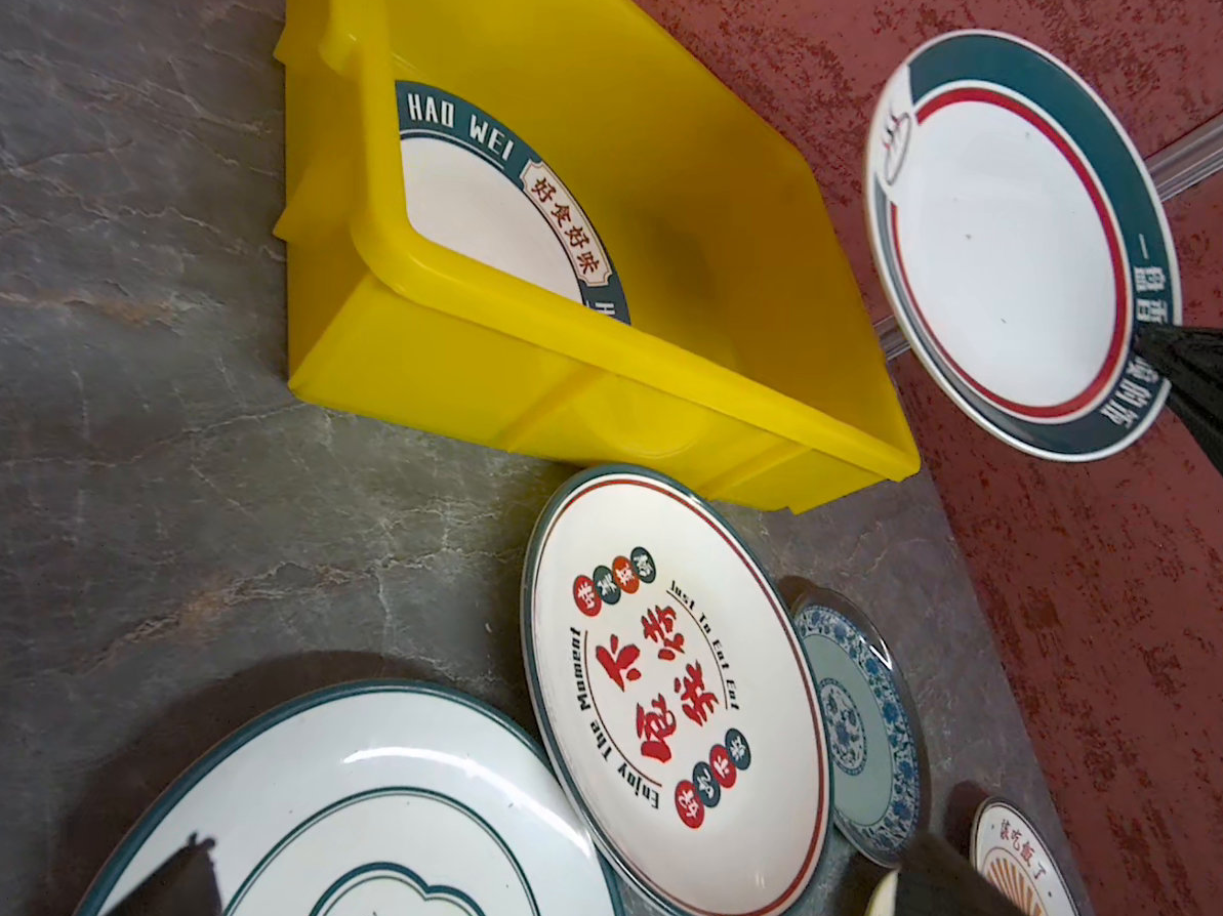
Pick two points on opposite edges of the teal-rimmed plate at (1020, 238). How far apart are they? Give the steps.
True size ≈ 18.0 cm
Opposite edges: (935, 38), (1109, 454)
Apparent size = √((1109 − 935)² + (454 − 38)²) = 451 px
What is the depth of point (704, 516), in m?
0.39
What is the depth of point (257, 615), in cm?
22.7
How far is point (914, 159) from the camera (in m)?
0.29
